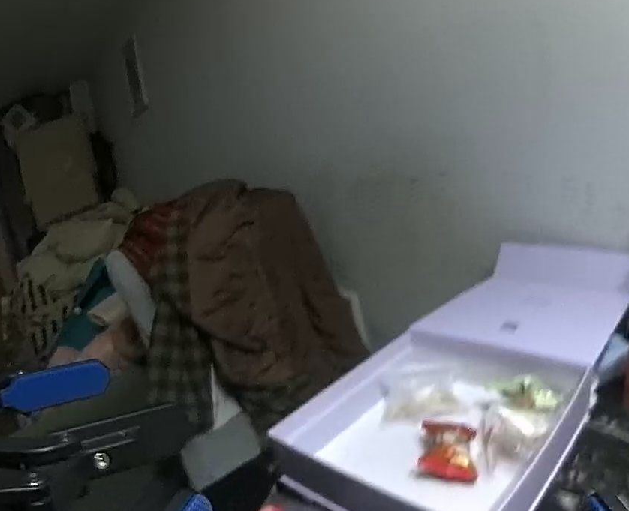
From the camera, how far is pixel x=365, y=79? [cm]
About 86.2 centimeters.
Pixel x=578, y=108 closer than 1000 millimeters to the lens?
yes
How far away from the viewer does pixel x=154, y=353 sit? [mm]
I'd estimate 835 millimeters.
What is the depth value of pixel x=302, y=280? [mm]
It's about 1040 millimeters away.
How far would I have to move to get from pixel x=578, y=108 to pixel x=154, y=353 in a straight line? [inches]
32.2 inches
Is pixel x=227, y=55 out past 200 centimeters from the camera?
no
